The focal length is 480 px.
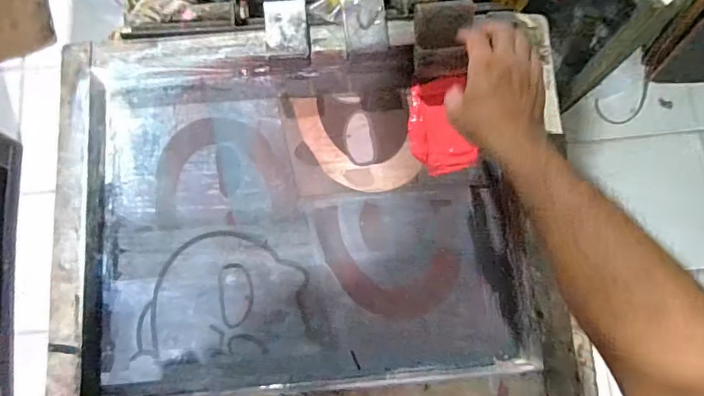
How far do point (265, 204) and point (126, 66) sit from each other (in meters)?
0.250

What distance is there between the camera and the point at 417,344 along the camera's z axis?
0.561 m

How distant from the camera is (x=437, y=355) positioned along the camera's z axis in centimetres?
55.5

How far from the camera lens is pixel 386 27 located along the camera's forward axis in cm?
61.1

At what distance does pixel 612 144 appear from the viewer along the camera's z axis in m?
1.474

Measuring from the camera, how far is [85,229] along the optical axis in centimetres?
55.2

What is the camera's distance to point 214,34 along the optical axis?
0.617 meters

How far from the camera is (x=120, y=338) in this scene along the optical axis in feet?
1.807

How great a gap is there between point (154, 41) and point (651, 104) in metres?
1.400

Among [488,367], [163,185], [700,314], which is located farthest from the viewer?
[163,185]

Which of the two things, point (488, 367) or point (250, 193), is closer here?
point (488, 367)

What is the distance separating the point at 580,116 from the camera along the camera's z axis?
146.2 centimetres

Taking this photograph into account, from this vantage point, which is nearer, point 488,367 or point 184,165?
point 488,367

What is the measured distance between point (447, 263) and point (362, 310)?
11.8 cm

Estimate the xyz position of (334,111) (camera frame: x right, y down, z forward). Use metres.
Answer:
(-0.023, -0.111, 0.626)

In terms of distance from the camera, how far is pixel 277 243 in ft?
1.929

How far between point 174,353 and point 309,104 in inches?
13.80

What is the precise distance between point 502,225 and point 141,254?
0.444 meters

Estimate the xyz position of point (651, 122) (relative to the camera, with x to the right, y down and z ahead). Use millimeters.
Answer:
(880, -219, 1438)

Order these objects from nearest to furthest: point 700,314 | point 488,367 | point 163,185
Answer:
point 700,314 < point 488,367 < point 163,185

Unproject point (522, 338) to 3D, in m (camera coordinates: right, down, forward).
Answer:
(0.200, 0.165, 0.556)

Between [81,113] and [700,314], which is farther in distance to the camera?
[81,113]

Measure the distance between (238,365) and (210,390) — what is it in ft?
0.137
